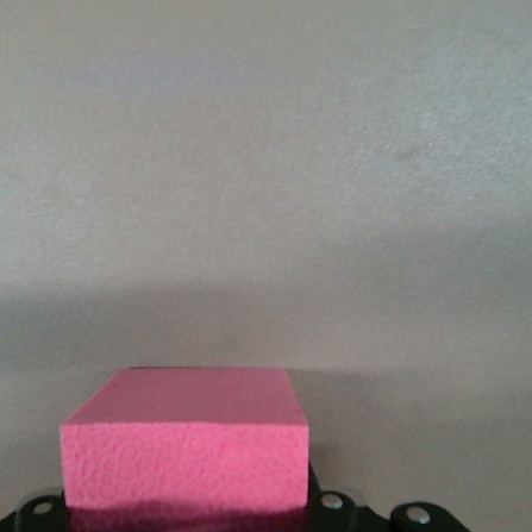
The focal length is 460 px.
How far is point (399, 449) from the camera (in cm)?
16.4
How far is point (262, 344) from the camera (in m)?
0.163
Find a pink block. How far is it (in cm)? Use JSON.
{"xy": [186, 461], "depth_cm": 10.7}
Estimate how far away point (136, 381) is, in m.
0.147
